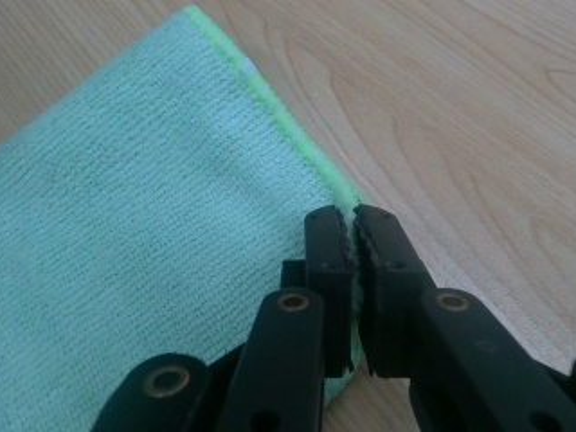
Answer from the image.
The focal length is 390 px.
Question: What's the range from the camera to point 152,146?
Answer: approx. 10.3 cm

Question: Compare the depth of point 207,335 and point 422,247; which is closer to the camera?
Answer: point 207,335

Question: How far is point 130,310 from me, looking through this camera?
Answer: approx. 9.2 cm

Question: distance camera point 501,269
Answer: approx. 10.8 cm

